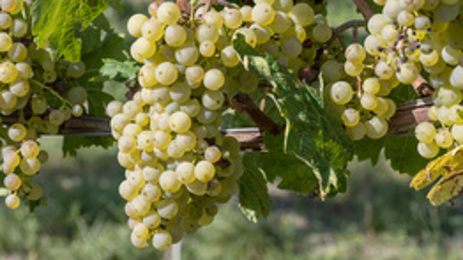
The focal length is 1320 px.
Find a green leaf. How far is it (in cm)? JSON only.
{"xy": [306, 122], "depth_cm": 79.8}
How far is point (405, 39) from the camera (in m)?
0.78
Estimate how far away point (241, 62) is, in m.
0.82
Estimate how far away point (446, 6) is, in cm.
75.1
